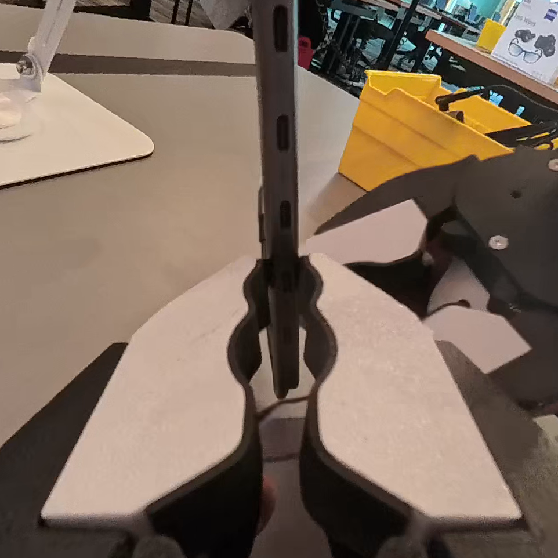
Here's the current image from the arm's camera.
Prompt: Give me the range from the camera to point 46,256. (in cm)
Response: Around 26.0 centimeters

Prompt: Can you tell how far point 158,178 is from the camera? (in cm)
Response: Around 36.9 centimeters

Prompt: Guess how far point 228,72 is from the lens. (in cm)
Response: Around 67.1 centimeters

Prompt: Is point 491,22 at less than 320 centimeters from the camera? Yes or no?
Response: Yes

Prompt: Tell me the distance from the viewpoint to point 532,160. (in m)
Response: Around 0.175 meters

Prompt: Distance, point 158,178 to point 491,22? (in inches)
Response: Around 87.2 inches

